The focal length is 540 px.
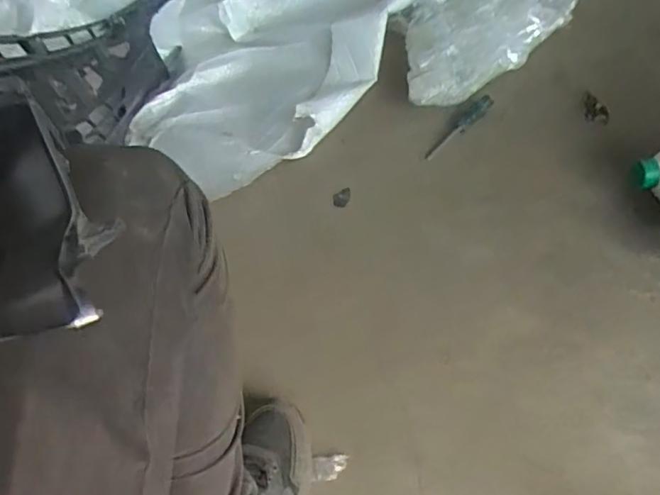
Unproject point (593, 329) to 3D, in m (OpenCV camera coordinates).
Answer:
(0.371, 0.115, 0.766)

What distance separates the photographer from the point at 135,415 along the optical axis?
312 mm

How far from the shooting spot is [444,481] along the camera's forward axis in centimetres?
65.8

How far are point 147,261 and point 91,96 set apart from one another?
28.18 inches

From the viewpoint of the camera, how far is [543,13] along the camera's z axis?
114.7 cm

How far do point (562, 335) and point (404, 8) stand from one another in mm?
766

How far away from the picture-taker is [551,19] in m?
1.159

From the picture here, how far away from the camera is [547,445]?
2.210ft

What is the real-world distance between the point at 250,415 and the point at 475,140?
2.101ft

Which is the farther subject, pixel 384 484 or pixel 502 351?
pixel 502 351

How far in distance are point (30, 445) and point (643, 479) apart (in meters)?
0.660

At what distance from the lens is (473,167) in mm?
968

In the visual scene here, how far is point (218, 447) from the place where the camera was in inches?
17.80

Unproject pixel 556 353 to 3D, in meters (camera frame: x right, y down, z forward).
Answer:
(0.309, 0.145, 0.745)

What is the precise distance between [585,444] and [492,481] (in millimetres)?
129

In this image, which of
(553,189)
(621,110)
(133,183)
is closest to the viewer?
(133,183)

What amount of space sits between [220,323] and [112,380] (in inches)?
4.56

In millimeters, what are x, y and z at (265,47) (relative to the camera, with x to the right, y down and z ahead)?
(-139, -431, 1176)

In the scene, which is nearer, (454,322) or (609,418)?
(609,418)

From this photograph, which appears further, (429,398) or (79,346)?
(429,398)

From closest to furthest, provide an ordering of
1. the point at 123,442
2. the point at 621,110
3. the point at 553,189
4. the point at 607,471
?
the point at 123,442 → the point at 607,471 → the point at 553,189 → the point at 621,110

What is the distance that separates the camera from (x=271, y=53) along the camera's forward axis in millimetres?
1156

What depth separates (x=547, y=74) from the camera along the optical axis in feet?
3.692
